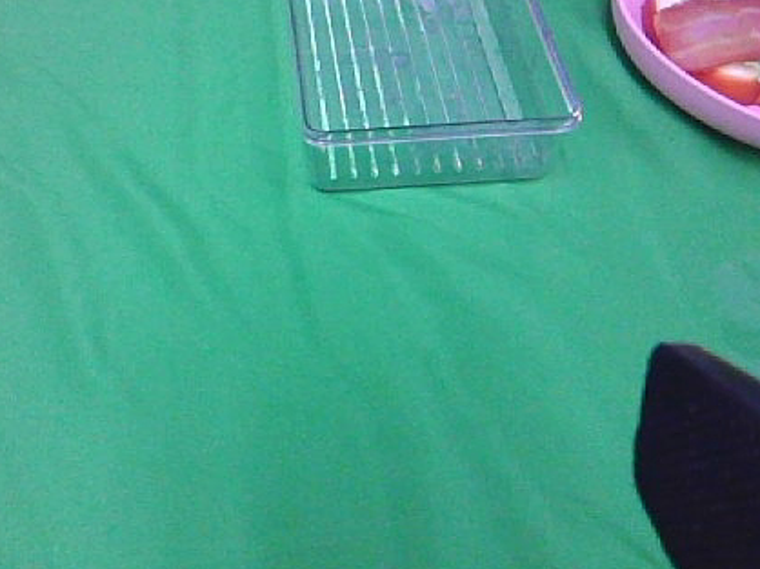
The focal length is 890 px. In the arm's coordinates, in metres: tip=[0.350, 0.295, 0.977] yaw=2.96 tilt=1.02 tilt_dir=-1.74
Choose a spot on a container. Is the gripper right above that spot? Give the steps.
Container: at (428, 153)
Where the gripper would land: below the picture
Offset right in the picture ≈ 0.078 m
Offset up in the picture ≈ 0.242 m
Picture right, in the arm's axes = (cos(yaw), sin(yaw)) = (cos(2.96), sin(2.96)) = (-0.984, 0.181)
Picture up, in the arm's axes = (-sin(yaw), cos(yaw)) = (-0.181, -0.984)
Move = offset right * picture right + offset up * picture up = 0.078 * (-0.984, 0.181) + 0.242 * (-0.181, -0.984) = (-0.121, -0.224) m
New position = tip + move = (0.350, 0.295) + (-0.121, -0.224) = (0.229, 0.071) m
Length of the move = sqrt((-0.121)^2 + (-0.224)^2) = 0.255 m
Lined up (within 0.02 m)? 0.255 >= 0.02, so no
